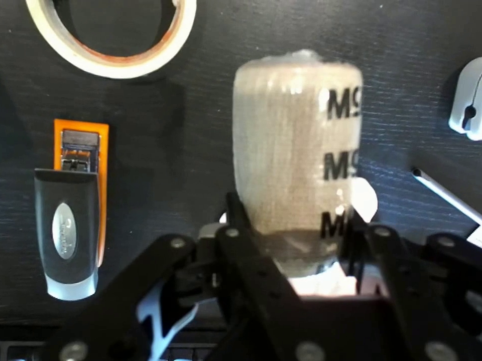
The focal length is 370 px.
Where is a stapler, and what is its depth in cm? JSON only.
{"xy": [70, 186], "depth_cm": 19.3}
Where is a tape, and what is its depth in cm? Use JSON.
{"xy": [112, 66], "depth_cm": 22.5}
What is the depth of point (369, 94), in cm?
29.6
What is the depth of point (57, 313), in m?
0.33
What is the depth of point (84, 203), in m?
0.20
